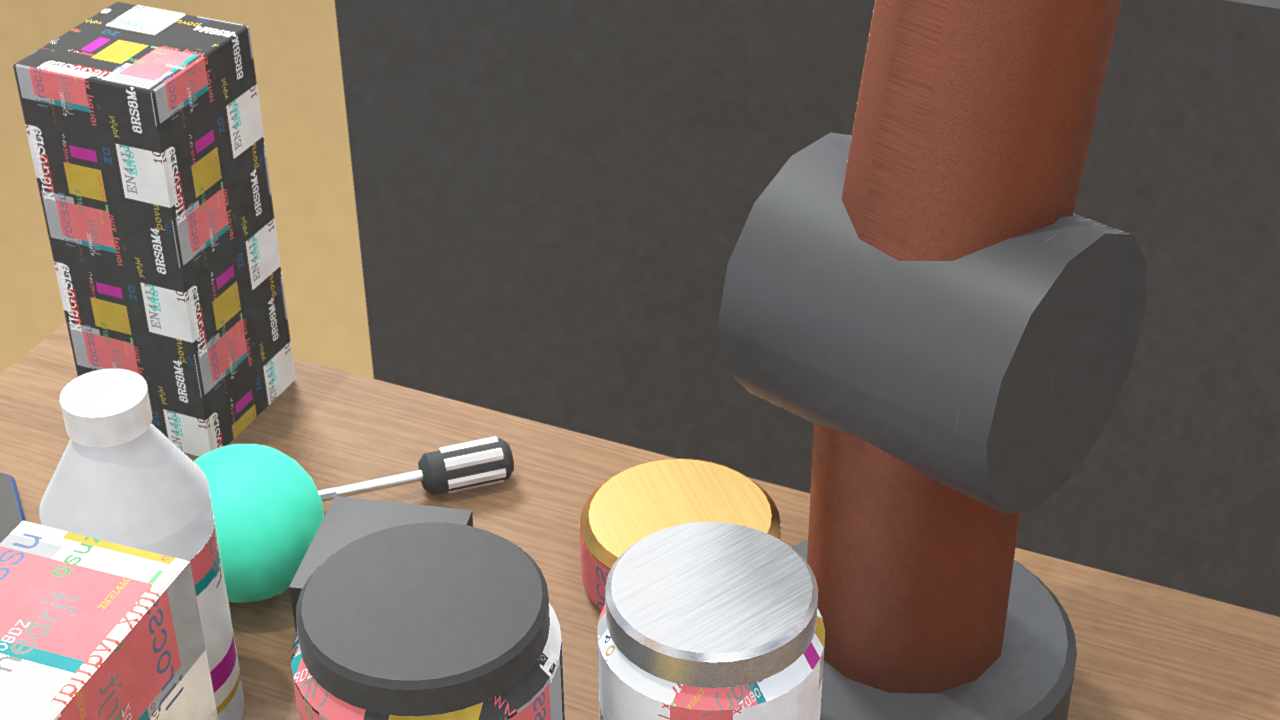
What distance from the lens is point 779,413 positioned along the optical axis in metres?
1.214

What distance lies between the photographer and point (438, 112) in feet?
3.948

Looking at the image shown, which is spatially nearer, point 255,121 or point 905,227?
point 905,227

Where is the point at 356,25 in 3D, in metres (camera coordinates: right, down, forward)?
(-0.177, -0.209, 1.195)

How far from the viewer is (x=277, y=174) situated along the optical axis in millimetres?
3043

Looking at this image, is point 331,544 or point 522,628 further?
point 331,544

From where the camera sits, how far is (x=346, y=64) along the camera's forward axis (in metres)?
1.214

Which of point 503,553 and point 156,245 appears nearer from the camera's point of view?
point 503,553

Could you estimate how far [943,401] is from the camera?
0.614m

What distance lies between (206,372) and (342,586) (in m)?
0.284

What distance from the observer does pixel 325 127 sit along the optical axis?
10.429ft

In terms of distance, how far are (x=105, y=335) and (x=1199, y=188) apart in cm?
56.5

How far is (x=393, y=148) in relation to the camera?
123.4cm

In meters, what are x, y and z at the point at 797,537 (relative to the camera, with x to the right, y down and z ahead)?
(0.070, 0.079, 0.849)

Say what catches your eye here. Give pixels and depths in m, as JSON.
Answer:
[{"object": "jar", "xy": [710, 629], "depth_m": 0.617}, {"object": "ball", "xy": [260, 517], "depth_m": 0.777}]

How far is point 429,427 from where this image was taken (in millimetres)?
920

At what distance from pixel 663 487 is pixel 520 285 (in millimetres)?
448

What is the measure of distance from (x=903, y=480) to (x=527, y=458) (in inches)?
10.92
